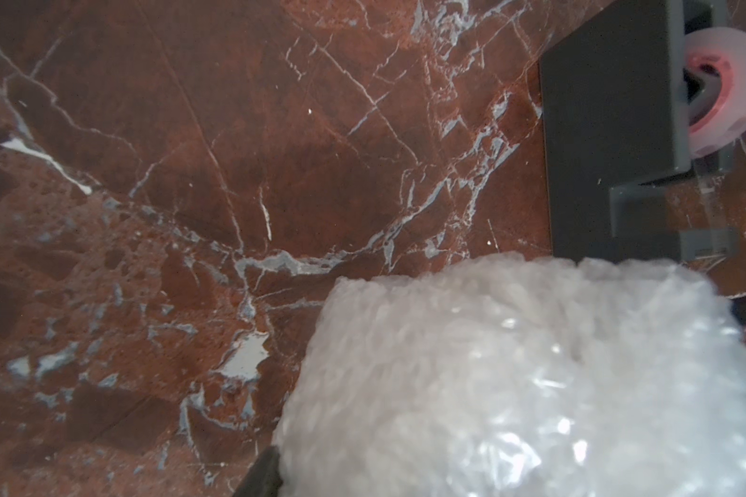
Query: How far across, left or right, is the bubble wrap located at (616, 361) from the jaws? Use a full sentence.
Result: The arm's lateral step to align the jaws with the bubble wrap located at (616, 361) is 0.053 metres to the right.
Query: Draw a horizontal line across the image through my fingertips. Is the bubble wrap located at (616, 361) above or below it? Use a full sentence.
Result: The bubble wrap located at (616, 361) appears above the fingertips in the image.
